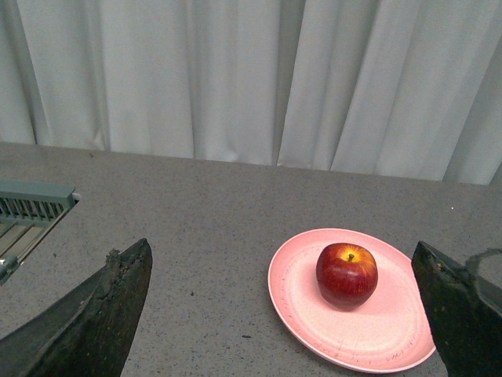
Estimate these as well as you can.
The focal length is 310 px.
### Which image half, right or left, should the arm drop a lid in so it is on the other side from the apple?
Left

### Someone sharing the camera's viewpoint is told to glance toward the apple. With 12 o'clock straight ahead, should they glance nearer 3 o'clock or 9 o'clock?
3 o'clock

